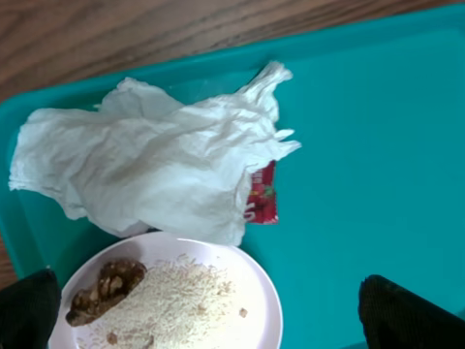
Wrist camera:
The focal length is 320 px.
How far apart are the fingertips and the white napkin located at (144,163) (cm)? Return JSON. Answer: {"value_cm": 11.1}
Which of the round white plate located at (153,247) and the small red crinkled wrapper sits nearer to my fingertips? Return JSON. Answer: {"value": "small red crinkled wrapper"}
